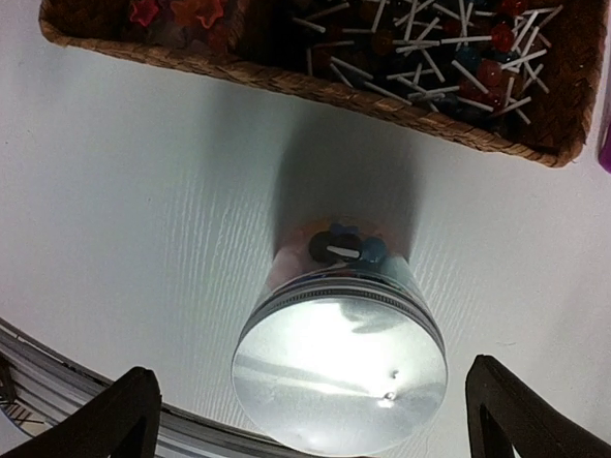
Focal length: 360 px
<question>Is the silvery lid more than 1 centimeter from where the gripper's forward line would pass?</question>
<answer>Yep.</answer>
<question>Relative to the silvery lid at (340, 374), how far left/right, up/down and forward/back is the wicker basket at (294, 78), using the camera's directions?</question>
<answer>1.7 centimeters left / 10.7 centimeters up / 0.2 centimeters forward.</answer>
